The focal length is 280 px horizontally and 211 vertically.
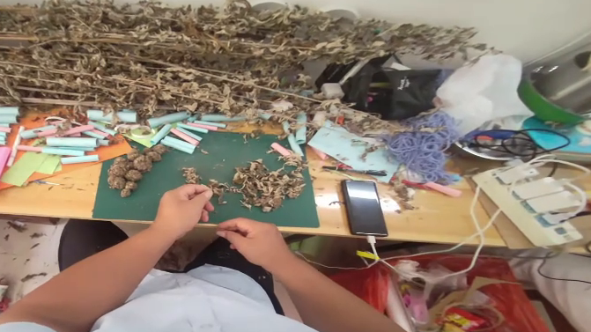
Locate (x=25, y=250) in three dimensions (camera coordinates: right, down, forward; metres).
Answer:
(-1.022, 0.413, 0.768)

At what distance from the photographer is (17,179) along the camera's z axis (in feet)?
1.286

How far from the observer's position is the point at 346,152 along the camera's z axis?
2.445 feet

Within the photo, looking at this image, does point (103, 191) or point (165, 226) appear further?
point (103, 191)

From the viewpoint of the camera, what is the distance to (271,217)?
57.1cm

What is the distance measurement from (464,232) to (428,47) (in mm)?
515

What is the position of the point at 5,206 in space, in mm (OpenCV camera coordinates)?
(-502, 78, 354)

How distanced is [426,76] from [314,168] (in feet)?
1.113

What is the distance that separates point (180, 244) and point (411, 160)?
2.818 feet

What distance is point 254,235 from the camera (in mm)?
459

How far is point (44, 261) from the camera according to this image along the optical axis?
0.780 m

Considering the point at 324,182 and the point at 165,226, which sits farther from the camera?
the point at 324,182

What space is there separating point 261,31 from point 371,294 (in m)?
0.919

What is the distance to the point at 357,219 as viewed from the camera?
0.651m

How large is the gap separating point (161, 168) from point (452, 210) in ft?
2.153

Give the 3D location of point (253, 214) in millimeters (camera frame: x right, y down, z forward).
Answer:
(-72, 123, 561)

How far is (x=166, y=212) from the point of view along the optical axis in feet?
1.347

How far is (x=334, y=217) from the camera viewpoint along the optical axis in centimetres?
64.5

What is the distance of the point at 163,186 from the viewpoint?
50.4 cm

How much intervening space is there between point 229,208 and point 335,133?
12.87 inches

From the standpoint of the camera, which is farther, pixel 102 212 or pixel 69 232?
pixel 69 232
